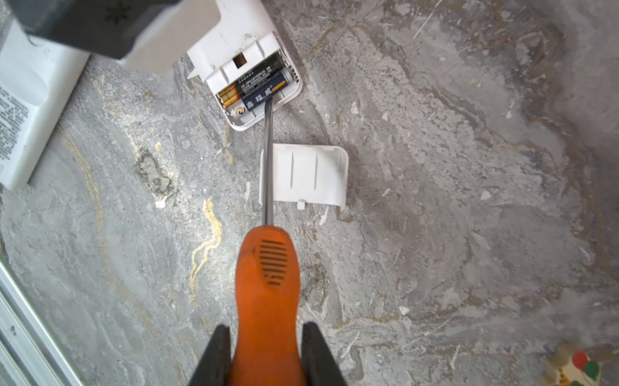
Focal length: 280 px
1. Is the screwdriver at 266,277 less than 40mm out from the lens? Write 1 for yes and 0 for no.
0
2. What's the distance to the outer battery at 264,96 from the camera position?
171mm
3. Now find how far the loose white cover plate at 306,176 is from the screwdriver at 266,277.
103mm
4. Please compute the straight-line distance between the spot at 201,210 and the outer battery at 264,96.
87mm
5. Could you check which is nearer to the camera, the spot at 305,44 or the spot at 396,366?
the spot at 305,44
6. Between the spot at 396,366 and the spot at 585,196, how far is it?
153mm
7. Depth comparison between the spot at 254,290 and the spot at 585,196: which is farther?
the spot at 585,196
